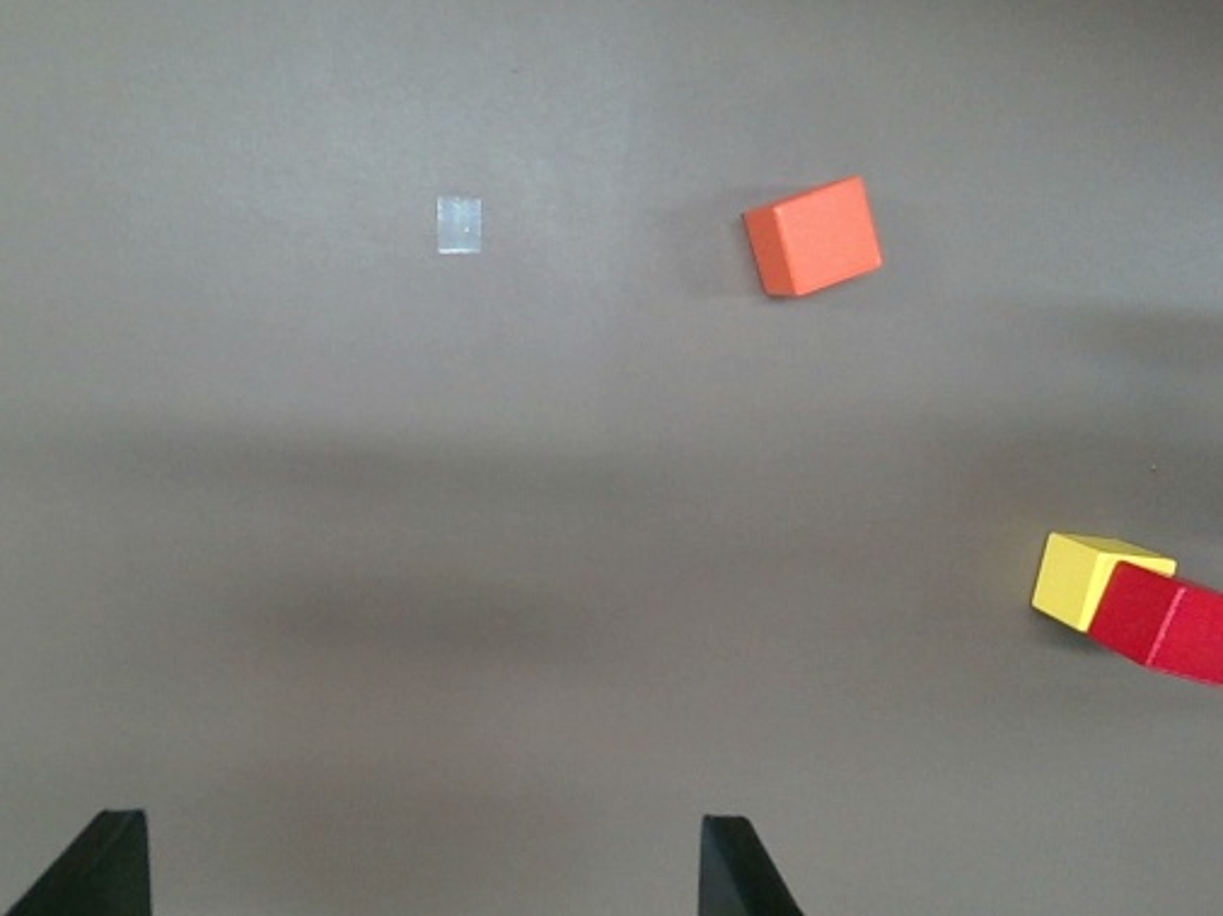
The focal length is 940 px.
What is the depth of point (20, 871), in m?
0.58
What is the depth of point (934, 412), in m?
0.56
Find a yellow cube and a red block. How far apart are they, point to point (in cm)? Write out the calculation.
Yellow cube: pixel (1076, 561), depth ≈ 56.0 cm
Red block: pixel (1173, 627), depth ≈ 49.3 cm
Difference in the image plane ≈ 3.0 cm
Depth difference = 56.0 − 49.3 = 6.7 cm
Straight-line distance = √(difference in the image plane² + depth difference²) = √(3.0² + 6.7²) = 7.3 cm
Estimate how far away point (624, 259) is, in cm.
52.9
